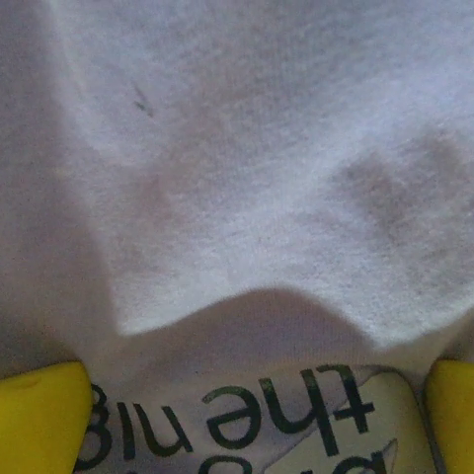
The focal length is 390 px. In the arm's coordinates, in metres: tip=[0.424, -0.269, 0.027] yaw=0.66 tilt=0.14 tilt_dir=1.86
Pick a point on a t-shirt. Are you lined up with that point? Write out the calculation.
T-shirt: at (247, 207)
Where the gripper would land: (255, 381)
Error right in the image ≈ -0.001 m
Error up in the image ≈ 0.043 m
Image right, in the arm's axes = (cos(yaw), sin(yaw)) = (cos(0.66), sin(0.66)) = (0.790, 0.613)
Image up, in the arm's axes = (-sin(yaw), cos(yaw)) = (-0.613, 0.790)
Move = error right × image right + error up × image up = -0.001 × (0.790, 0.613) + 0.043 × (-0.613, 0.790) = (-0.027, 0.033) m
Target = tip + move = (0.424, -0.269) + (-0.027, 0.033) = (0.397, -0.236) m
Distance to move = √((-0.027)² + 0.033²) = 0.043 m
Lined up (within 0.02 m)? 0.043 ≥ 0.02, so no
